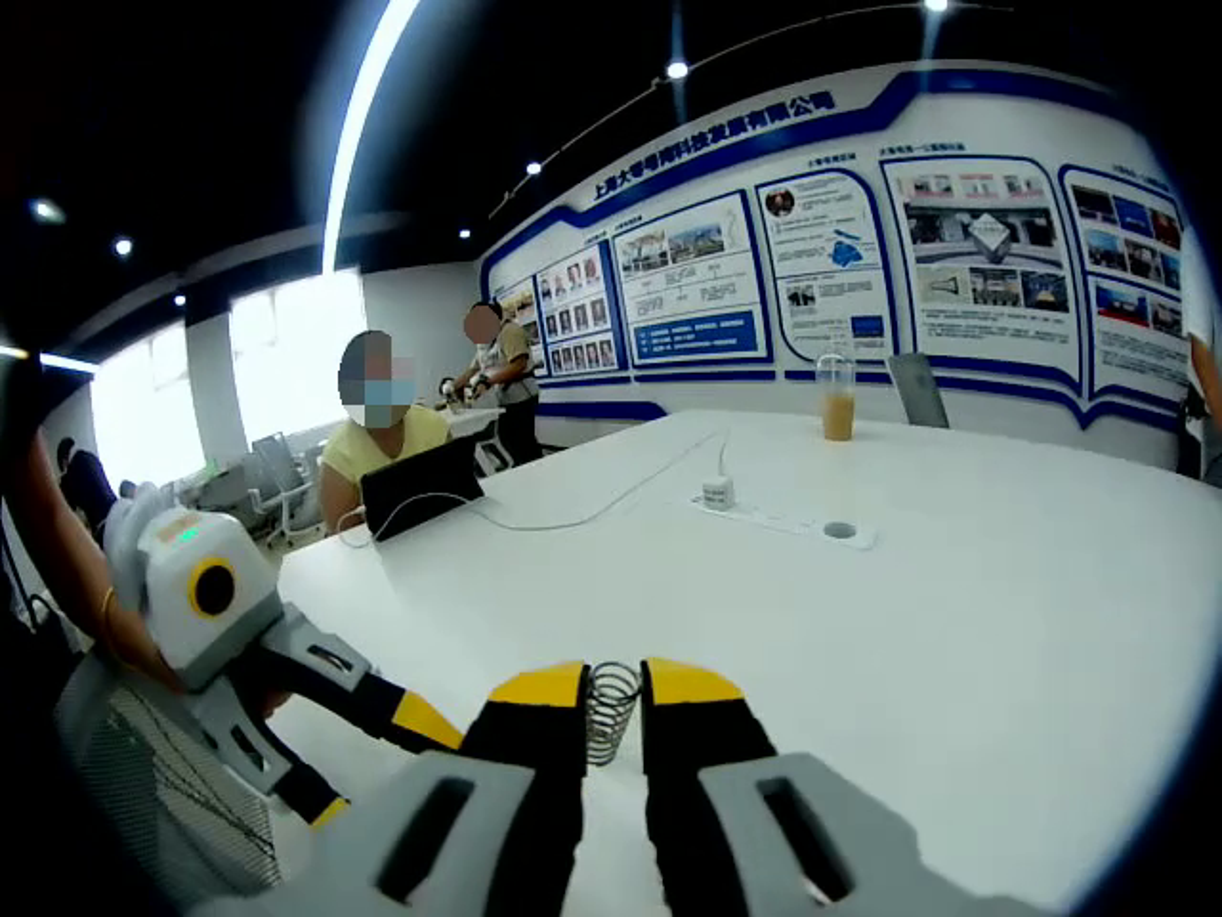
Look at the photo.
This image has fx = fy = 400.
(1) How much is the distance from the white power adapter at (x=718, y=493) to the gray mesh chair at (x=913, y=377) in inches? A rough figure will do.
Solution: 35 inches
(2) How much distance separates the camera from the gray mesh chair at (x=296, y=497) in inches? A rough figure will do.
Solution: 73 inches
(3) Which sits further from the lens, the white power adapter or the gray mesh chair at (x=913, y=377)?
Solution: the gray mesh chair
